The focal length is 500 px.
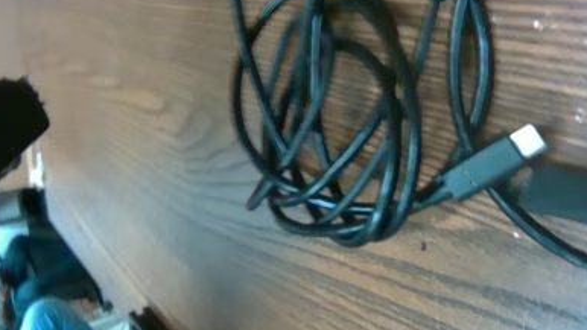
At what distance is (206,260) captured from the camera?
344mm

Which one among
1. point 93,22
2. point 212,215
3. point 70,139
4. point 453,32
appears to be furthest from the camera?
point 70,139

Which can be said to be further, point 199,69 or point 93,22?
point 93,22

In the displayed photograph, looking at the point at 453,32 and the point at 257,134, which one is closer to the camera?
the point at 453,32

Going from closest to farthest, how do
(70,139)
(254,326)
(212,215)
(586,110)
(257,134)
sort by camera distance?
(586,110)
(257,134)
(254,326)
(212,215)
(70,139)

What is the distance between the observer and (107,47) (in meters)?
0.433

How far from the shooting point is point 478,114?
6.34 inches

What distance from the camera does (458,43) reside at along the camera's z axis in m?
0.161

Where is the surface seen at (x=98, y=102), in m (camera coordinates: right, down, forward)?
(-0.189, -0.060, 0.481)

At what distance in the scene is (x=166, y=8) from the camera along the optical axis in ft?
1.090

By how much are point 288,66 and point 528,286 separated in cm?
14.2

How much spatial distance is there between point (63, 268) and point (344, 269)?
134.47 inches

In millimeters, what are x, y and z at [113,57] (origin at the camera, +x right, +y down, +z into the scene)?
(-153, -91, 426)

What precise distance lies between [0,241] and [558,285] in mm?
4062

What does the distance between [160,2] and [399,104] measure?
0.749ft

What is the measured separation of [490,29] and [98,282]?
568 millimetres

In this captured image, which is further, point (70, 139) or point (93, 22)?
point (70, 139)

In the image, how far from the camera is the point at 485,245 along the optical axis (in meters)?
0.168

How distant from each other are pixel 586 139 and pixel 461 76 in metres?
0.044

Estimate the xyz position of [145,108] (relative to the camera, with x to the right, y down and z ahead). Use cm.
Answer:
(-11.6, -4.3, 38.9)

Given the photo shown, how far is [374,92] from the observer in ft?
0.653

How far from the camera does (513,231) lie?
0.524ft

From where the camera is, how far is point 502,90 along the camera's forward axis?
0.514 ft
